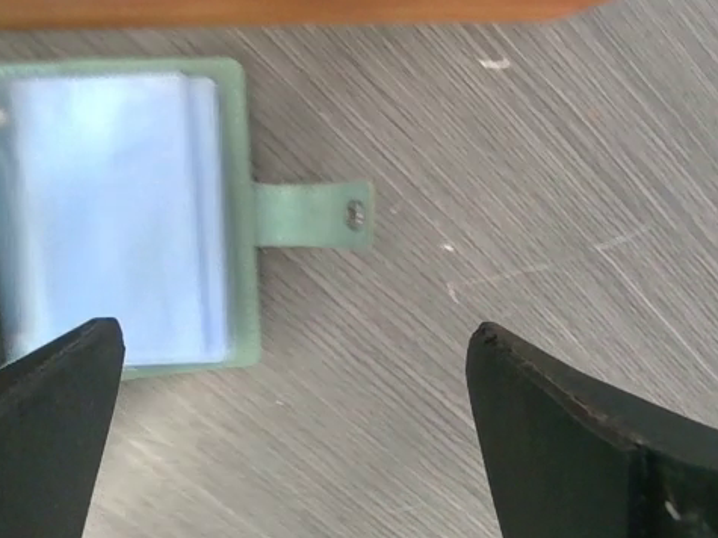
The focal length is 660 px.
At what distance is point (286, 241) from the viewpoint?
232 millimetres

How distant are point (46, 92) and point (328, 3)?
91mm

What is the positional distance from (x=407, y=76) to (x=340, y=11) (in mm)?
40

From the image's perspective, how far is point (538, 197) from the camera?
26.7 cm

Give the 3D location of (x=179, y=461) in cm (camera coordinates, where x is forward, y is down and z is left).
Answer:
(22.7, 6.8, 6.4)

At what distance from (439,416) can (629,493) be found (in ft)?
0.611

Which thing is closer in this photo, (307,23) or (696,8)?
(307,23)

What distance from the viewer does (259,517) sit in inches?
9.47

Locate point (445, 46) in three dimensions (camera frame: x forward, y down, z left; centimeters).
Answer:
(24.5, -8.3, -3.2)

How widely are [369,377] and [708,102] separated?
7.43 inches

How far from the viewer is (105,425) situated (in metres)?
0.135

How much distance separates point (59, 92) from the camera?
0.191 meters

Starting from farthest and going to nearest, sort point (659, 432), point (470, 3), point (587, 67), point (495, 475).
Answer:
point (587, 67) > point (470, 3) > point (495, 475) > point (659, 432)

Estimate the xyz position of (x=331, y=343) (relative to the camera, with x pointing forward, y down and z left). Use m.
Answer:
(0.243, 0.028, 0.011)

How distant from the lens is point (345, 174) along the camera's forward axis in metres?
0.237

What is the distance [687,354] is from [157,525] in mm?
236

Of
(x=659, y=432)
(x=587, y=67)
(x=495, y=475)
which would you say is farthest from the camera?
(x=587, y=67)

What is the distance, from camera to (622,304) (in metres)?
0.288

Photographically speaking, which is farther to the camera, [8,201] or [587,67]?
[587,67]

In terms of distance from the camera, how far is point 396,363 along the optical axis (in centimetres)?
25.3

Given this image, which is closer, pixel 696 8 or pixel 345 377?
pixel 345 377

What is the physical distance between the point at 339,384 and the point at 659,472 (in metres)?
0.178

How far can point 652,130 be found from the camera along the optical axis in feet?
0.927
